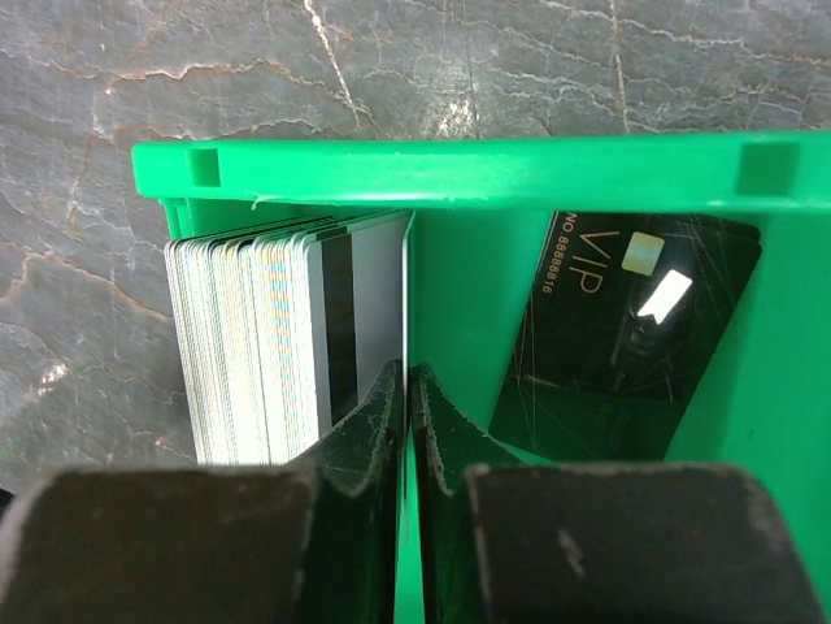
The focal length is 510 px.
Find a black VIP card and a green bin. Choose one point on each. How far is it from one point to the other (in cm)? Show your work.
Black VIP card: at (636, 293), depth ≈ 14.5 cm
Green bin: at (483, 198), depth ≈ 8.4 cm
Offset across the image ≈ 5.4 cm
Depth offset = 14.5 - 8.4 = 6.1 cm
Total distance = √(offset across the image² + depth offset²) = √(5.4² + 6.1²) = 8.1 cm
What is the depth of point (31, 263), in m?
0.228
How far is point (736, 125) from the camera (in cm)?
13.0
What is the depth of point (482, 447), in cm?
8.7
